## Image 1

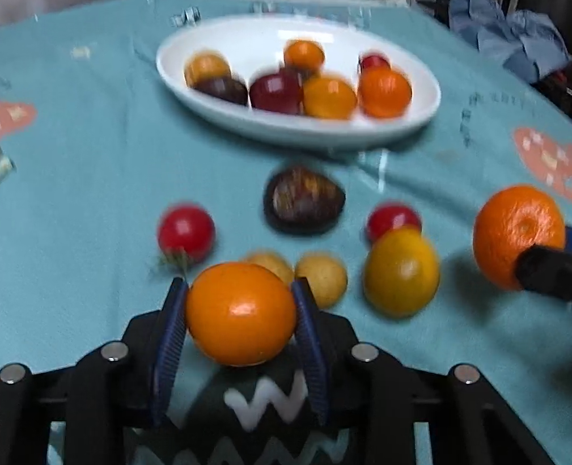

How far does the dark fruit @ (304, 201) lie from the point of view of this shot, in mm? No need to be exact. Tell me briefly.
The depth is 182 mm.
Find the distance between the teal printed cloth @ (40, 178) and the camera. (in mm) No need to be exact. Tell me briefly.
186 mm.
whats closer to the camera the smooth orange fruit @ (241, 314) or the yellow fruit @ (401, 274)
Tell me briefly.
That would be the smooth orange fruit.
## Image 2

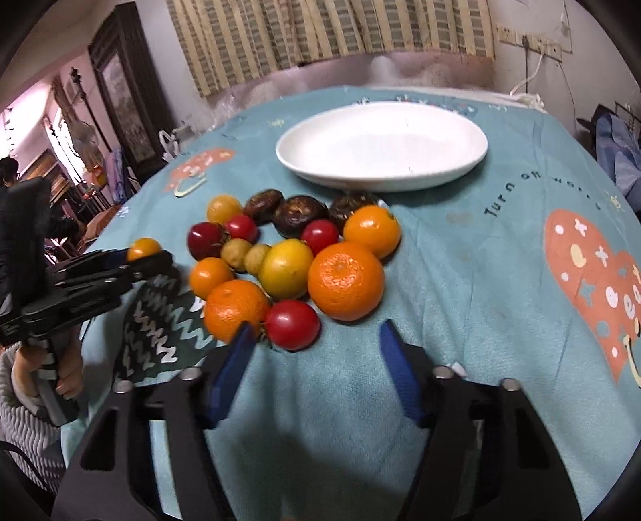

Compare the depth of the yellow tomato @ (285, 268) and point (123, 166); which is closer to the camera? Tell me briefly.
Looks like the yellow tomato @ (285, 268).
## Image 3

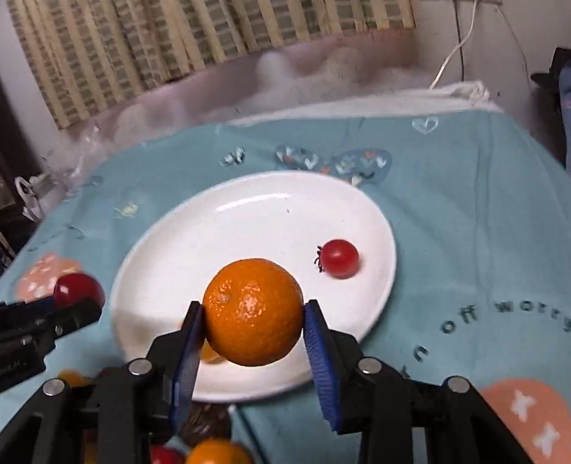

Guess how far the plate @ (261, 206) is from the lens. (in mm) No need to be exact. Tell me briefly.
Looks like 343 mm.
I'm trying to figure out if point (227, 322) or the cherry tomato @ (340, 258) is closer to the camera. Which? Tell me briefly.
The nearer one is point (227, 322).
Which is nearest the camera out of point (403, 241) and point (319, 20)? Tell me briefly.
Closer: point (403, 241)
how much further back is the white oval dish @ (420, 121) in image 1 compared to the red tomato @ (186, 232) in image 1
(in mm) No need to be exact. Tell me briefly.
Around 66 mm deeper.
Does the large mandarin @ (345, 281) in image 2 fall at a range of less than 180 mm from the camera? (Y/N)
Y
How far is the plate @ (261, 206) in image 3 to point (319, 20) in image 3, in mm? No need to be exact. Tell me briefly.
I get 767 mm.
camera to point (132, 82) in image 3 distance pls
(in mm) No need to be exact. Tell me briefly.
About 862 mm.
